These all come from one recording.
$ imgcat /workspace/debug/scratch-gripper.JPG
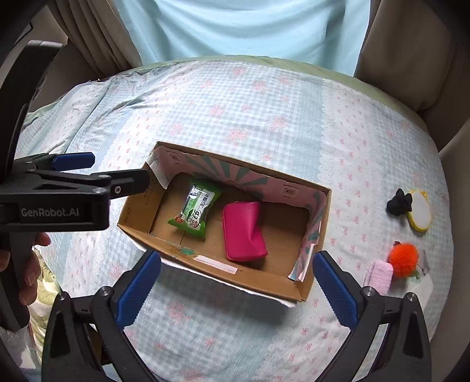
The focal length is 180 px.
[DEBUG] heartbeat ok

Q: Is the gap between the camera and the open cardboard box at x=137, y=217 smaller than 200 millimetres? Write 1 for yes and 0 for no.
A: 0
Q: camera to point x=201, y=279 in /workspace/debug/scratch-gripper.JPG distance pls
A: I'd say 313 millimetres.
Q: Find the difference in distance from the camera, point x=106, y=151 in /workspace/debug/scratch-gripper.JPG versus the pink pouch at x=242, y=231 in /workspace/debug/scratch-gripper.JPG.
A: That's about 173 millimetres.
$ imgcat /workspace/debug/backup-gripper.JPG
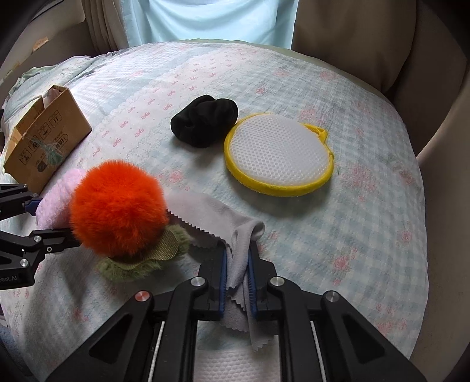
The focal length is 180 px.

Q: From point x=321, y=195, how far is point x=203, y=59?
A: Looks like 412 millimetres.
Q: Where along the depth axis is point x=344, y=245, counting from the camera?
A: Somewhere near 134 millimetres.
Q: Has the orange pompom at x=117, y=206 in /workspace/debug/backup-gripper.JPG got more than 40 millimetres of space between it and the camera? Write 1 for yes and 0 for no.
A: 1
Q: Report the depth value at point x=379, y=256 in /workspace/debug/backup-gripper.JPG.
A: 124 millimetres, roughly.
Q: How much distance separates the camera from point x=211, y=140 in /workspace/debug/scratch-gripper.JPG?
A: Roughly 413 millimetres.
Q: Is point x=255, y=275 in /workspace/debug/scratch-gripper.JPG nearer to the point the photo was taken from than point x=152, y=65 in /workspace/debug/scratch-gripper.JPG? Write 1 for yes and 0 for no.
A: 1
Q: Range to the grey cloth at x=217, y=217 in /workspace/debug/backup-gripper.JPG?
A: Somewhere near 132 millimetres.
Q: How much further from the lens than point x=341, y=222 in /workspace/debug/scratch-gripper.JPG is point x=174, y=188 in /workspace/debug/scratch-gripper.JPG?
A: About 55 millimetres.
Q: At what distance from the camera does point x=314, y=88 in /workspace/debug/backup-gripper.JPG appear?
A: I'd estimate 262 millimetres.
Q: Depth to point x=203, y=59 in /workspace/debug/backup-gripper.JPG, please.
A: Somewhere near 332 millimetres.
